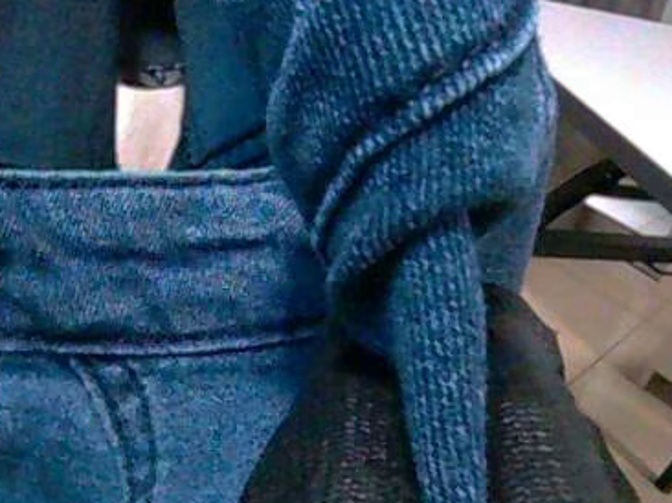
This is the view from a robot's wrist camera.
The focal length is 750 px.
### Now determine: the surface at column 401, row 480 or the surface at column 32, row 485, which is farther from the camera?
the surface at column 32, row 485

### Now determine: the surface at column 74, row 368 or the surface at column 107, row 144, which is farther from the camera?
the surface at column 107, row 144

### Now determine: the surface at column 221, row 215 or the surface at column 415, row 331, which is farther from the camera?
the surface at column 221, row 215

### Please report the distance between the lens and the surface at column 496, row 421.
approx. 6.3 cm

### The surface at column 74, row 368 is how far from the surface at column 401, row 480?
approx. 6.6 cm

